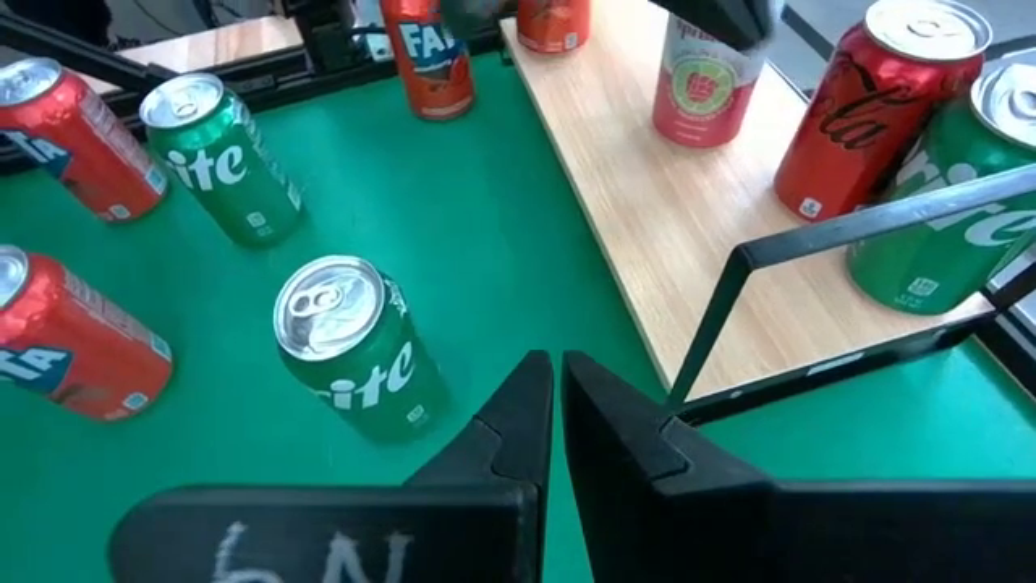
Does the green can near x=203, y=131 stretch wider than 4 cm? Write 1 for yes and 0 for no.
1

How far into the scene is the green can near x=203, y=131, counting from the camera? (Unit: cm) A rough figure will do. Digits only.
34

